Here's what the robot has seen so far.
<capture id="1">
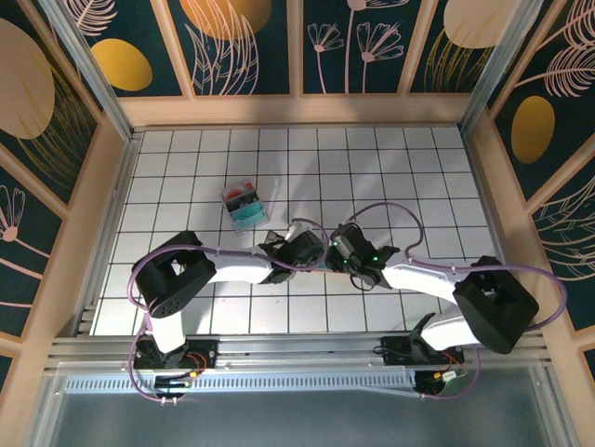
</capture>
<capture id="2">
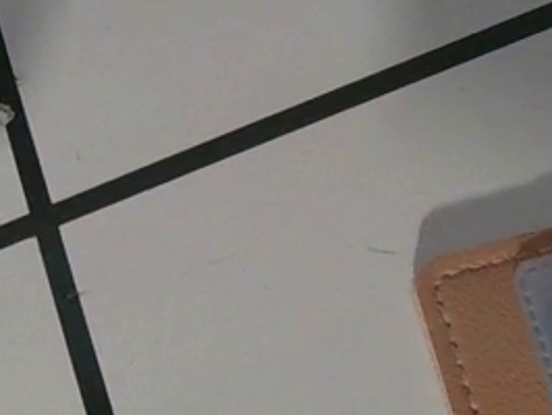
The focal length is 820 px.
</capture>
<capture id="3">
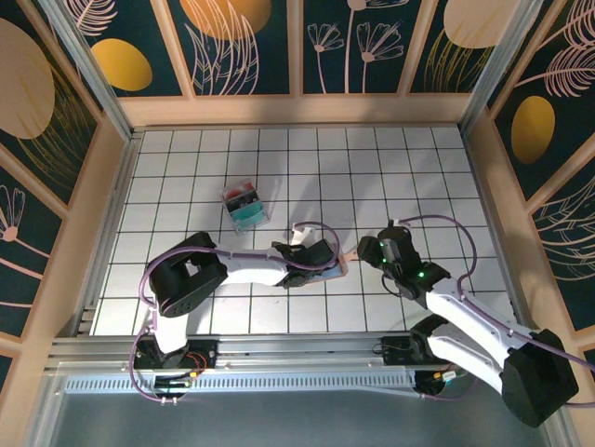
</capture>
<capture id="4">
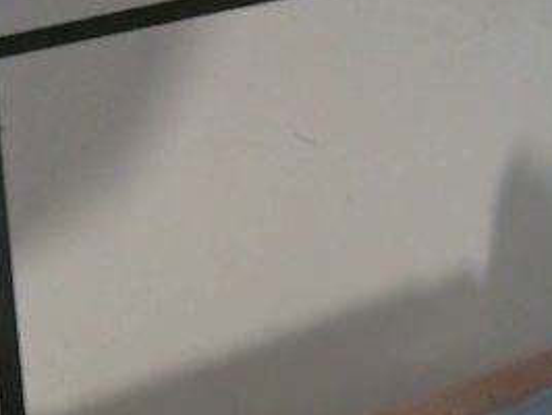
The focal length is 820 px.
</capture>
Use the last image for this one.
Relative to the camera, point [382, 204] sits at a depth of 0.115 m.
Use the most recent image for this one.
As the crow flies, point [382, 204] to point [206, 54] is 0.035 m.
